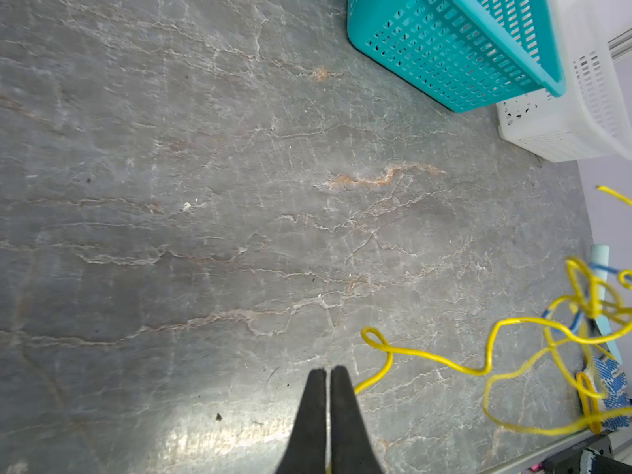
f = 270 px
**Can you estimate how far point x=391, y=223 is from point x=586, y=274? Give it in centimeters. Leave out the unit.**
50.6

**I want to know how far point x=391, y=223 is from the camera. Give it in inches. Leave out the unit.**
10.3

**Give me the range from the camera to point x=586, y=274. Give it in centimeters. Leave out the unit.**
49.7

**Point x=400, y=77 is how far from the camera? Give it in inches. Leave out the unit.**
12.1

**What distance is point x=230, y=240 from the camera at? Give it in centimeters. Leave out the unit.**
18.4

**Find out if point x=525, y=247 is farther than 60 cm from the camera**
No.

